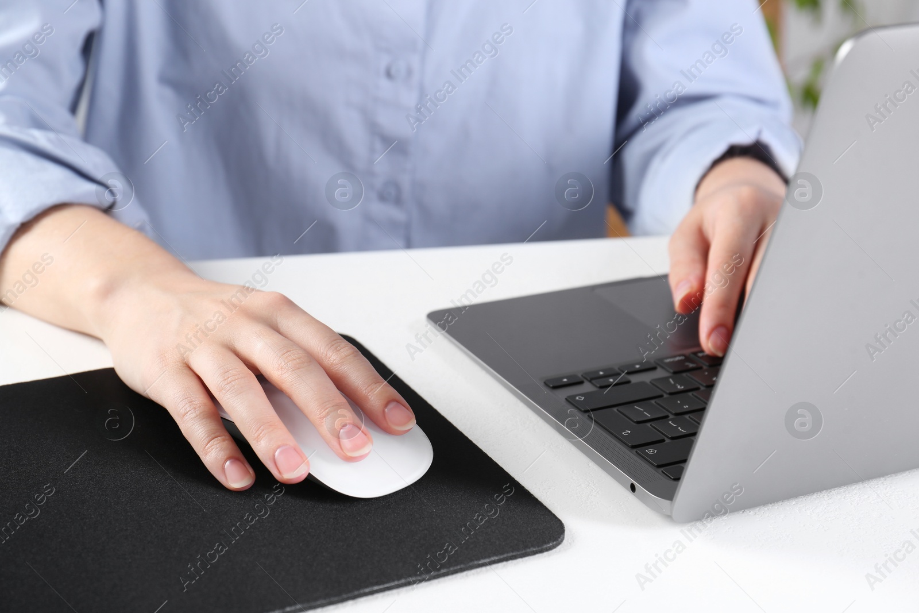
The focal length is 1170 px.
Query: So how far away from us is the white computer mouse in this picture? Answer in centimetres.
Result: 53.1 cm
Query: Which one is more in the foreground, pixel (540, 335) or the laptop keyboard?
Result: The laptop keyboard
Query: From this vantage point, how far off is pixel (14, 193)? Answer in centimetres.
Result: 71.9 cm
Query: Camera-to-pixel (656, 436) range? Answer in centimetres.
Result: 56.7 cm
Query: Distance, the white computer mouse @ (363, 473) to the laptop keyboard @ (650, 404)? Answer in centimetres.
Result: 15.6 cm
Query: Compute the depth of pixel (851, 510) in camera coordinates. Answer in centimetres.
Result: 54.9 cm
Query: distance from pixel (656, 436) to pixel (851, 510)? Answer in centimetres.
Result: 9.6 cm
